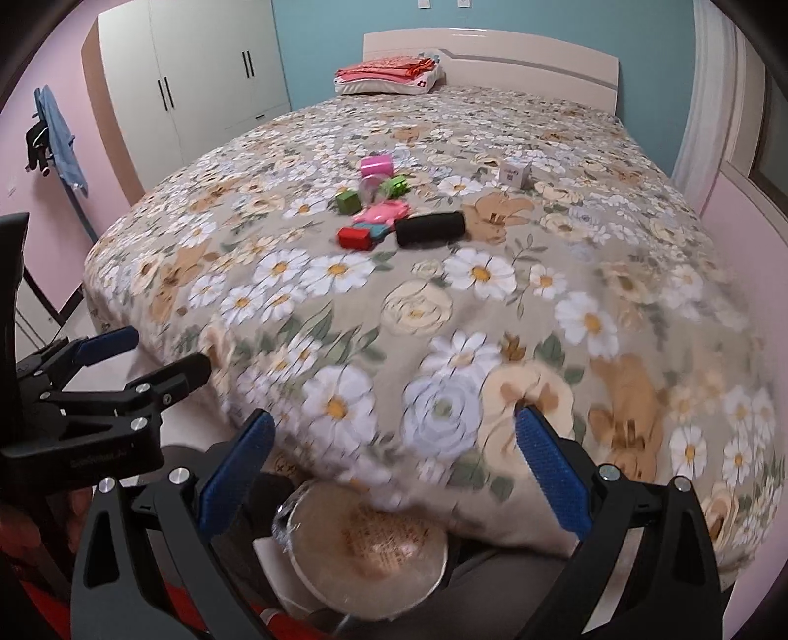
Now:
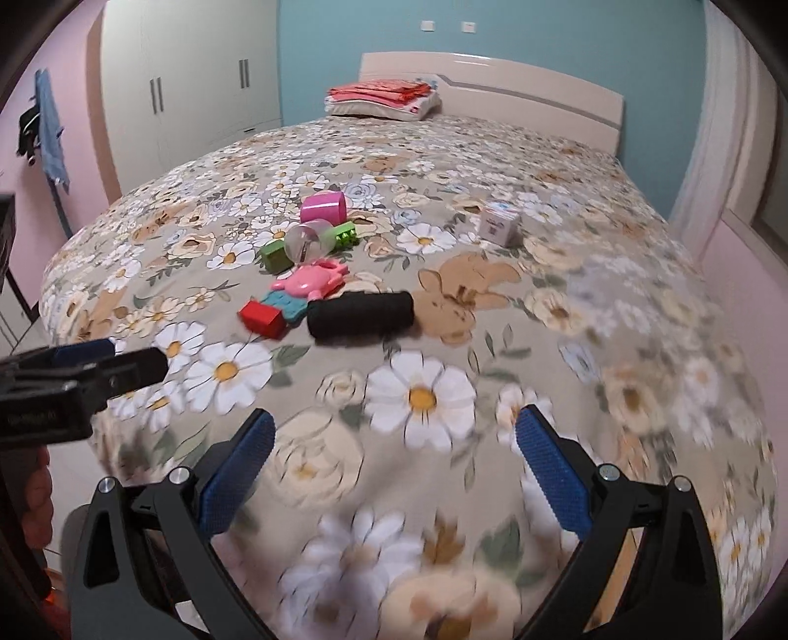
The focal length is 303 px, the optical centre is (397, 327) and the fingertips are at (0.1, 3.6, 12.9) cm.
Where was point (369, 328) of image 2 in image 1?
[437, 236]
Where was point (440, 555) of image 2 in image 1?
[512, 355]
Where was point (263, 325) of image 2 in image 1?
[358, 241]
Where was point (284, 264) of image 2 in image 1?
[356, 207]
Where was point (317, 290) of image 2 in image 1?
[391, 218]
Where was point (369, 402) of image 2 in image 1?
[447, 275]
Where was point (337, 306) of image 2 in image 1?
[415, 222]
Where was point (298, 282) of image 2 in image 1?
[375, 215]
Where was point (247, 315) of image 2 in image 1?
[343, 236]
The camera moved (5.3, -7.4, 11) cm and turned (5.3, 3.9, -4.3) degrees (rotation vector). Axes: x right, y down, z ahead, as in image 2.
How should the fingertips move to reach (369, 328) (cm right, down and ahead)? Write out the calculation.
In image 1: (437, 236)
Lens distortion: too large to triangulate
Depth ≈ 24.3 cm
Right of the camera = (x - centre x) × depth / focal length = (369 - 397) × 24.3 / 303 = -2.2 cm
Down from the camera = (y - centre y) × depth / focal length = (328 - 327) × 24.3 / 303 = 0.1 cm
Offset = (right, down, depth) - fingertips = (-2.2, 0.1, 24.3) - (0.1, 3.6, 12.9) = (-2.3, -3.5, 11.4) cm
Between the fingers? no
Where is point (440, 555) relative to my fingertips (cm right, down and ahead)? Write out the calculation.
In image 1: (512, 355)
Lens distortion: too large to triangulate
Depth ≈ 13.3 cm
Right of the camera ≈ 2.4 cm
Down from the camera ≈ 12.8 cm
Offset = (right, down, depth) - fingertips = (2.4, 12.8, 13.3) - (0.1, 3.6, 12.9) = (2.3, 9.2, 0.4) cm
Between the fingers? no
